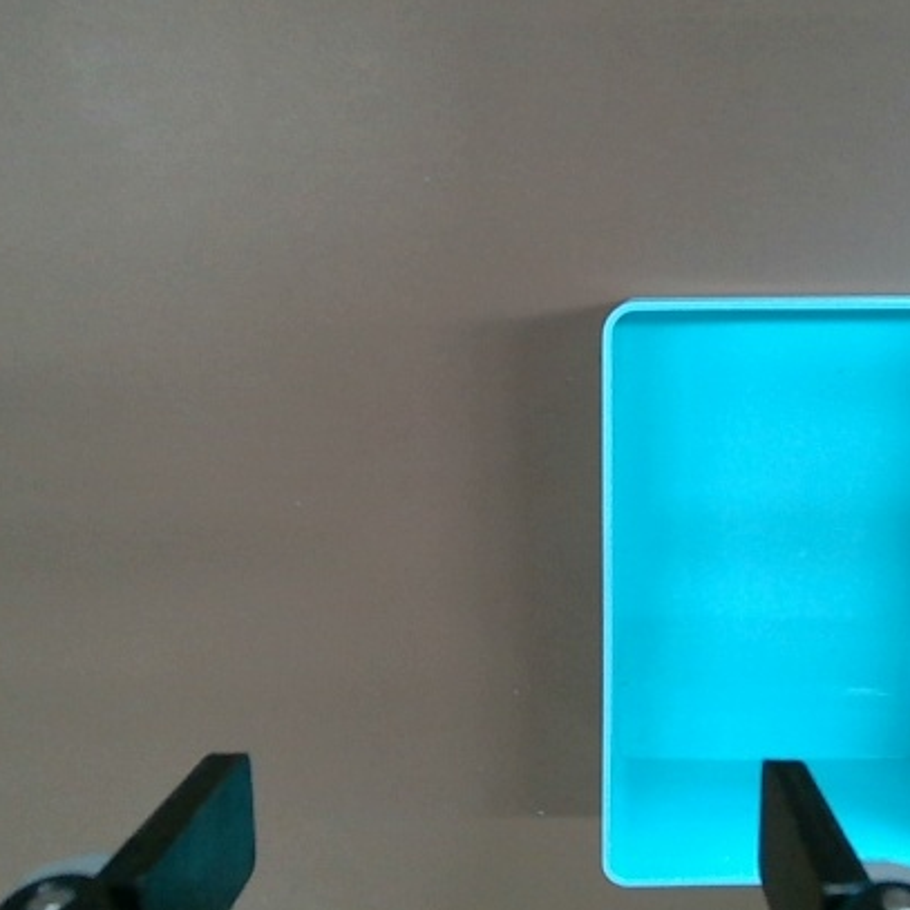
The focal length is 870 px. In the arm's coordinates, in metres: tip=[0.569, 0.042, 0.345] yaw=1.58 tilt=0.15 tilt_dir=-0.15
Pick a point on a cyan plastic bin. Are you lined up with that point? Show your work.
Cyan plastic bin: pixel (861, 484)
Going straight down, the gripper lands at: (560, 405)
Error right in the picture ≈ 0.179 m
Error up in the picture ≈ -0.050 m
Picture right, in the arm's axes = (cos(yaw), sin(yaw)) = (cos(1.58), sin(1.58)) = (-0.009, 1.000)
Picture up, in the arm's axes = (-sin(yaw), cos(yaw)) = (-1.000, -0.009)
Move = error right × picture right + error up × picture up = 0.179 × (-0.009, 1.000) + (-0.050) × (-1.000, -0.009) = (0.048, 0.179) m
Goal = tip + move = (0.569, 0.042) + (0.048, 0.179) = (0.617, 0.221) m
Length of the move = √(0.048² + 0.179²) = 0.185 m
Lined up (within 0.02 m)? 0.185 ≥ 0.02, so no
